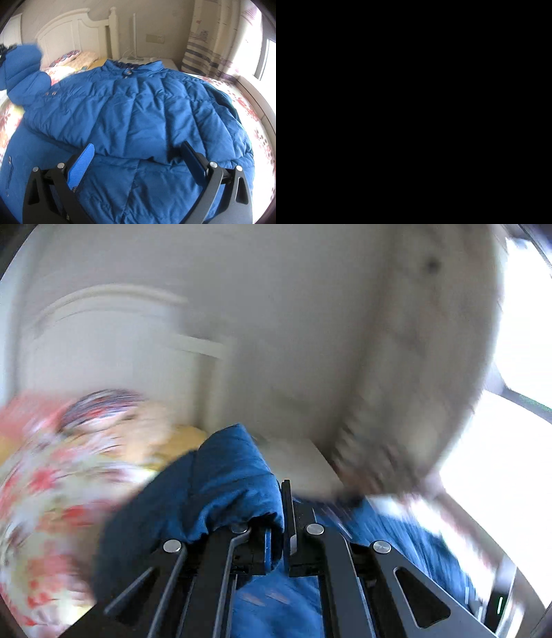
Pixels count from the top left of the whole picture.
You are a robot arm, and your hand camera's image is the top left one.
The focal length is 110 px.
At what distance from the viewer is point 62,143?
12.8 cm

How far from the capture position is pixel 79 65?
73.7cm

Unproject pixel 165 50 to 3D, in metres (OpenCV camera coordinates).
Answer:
(0.273, -0.640, 0.905)

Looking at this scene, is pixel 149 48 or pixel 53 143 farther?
pixel 149 48

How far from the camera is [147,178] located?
102 mm

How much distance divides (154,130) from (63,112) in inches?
6.09

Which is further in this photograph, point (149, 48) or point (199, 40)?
point (149, 48)

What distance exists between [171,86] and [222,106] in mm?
114

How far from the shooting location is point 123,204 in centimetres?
8.0

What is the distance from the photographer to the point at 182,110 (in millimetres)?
158

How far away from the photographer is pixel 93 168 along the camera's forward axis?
0.110 metres

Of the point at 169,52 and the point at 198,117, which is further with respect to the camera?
the point at 169,52

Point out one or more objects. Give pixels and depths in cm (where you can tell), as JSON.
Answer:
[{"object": "bed", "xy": [248, 103]}, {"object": "blue jacket", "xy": [138, 110], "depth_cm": 15.0}]

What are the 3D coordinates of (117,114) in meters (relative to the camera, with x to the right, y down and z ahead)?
(-0.028, 0.001, 0.143)

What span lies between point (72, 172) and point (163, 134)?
0.353 feet

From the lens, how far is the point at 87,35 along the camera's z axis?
79.7 cm

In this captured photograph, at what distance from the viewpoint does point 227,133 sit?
0.116 metres

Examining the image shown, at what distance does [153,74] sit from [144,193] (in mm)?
269
